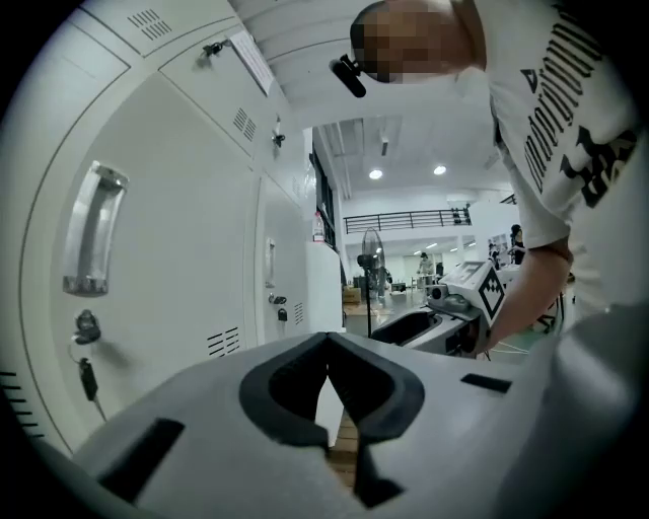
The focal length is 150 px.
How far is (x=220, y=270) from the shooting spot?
206mm

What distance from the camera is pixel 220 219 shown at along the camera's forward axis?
21.0 cm

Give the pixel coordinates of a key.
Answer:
(87, 329)

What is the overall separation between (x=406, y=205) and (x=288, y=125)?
6.705 metres

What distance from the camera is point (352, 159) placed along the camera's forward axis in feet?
15.461

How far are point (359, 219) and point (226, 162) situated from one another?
21.460 ft

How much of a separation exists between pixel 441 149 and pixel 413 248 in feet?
12.933

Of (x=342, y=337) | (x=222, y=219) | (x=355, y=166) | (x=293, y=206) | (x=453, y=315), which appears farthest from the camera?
(x=355, y=166)

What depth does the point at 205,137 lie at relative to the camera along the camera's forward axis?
6.45 inches

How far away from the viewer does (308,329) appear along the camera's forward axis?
54.3cm

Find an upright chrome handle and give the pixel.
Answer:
(93, 228)

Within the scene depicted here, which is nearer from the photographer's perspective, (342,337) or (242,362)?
(242,362)

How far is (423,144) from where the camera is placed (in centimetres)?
383.8

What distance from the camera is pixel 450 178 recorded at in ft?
16.476

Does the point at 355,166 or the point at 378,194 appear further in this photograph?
the point at 378,194

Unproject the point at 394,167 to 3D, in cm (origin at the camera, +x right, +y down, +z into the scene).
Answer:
(267.3, -347.0, 506.5)

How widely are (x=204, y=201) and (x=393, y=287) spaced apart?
20.972 feet

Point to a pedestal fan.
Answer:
[372,253]

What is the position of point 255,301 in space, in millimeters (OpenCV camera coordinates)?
(-139, 86, 282)

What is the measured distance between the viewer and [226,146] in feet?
0.694
